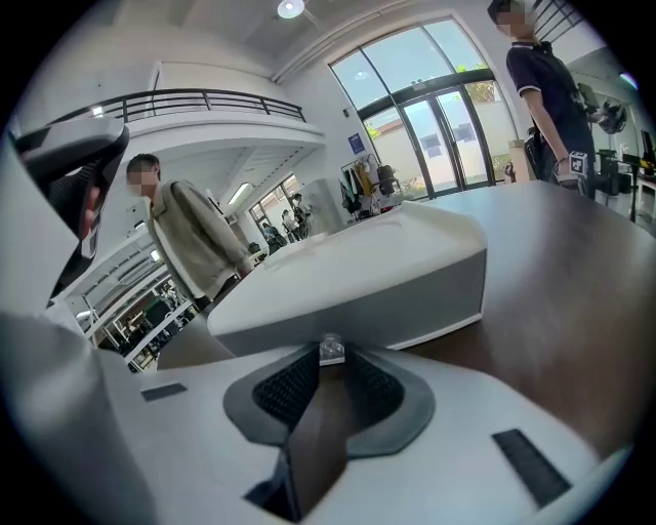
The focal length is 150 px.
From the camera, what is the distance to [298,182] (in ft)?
14.085

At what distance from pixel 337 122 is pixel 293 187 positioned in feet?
7.810

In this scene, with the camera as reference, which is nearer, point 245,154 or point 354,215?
point 245,154

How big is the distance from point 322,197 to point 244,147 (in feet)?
7.088

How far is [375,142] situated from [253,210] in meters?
5.012

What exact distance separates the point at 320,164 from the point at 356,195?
137.9 centimetres

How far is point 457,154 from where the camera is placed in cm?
246.4

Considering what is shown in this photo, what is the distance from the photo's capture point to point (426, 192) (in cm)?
330.1

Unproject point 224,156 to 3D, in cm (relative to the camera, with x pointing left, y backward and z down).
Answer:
(198.5, -213.2, -197.4)

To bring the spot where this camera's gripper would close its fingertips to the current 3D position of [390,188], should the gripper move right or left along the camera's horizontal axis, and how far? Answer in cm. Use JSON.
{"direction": "right", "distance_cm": 133.3}

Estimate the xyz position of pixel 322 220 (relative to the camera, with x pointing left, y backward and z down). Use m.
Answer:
(0.292, -4.214, -1.196)

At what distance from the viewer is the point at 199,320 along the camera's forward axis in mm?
420

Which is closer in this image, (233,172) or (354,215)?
(233,172)

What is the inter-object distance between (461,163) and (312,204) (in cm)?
392.8

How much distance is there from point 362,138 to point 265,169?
2.740 m

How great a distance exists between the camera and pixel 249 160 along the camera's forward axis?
249.6cm

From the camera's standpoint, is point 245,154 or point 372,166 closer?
point 245,154

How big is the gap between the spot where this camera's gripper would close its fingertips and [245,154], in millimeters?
3534

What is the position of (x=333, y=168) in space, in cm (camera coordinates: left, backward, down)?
(-2.4, -365.9, -249.9)

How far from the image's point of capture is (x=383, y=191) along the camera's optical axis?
3332 mm

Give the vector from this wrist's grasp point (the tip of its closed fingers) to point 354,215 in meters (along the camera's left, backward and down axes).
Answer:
(-0.591, -3.935, -1.349)

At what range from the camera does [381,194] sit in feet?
11.359

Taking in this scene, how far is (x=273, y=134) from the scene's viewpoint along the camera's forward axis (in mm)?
2091

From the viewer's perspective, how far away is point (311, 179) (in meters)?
4.112
